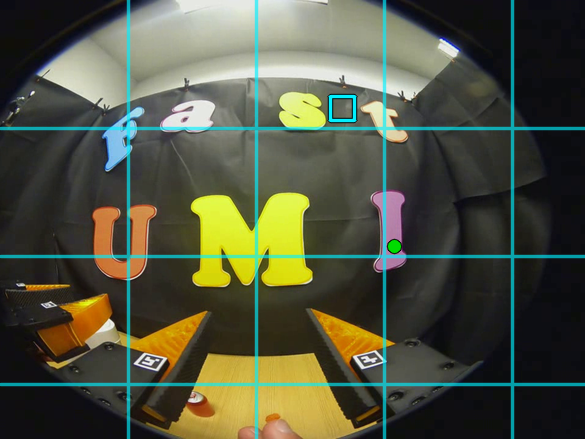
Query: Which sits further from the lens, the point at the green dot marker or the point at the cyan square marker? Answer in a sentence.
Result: Of the point at the cyan square marker and the point at the green dot marker, the one with the larger depth is the point at the cyan square marker.
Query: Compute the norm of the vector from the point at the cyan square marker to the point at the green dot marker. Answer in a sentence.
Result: In the real scene, the point at the cyan square marker and the point at the green dot marker are separated by 0.702 m, point to point.
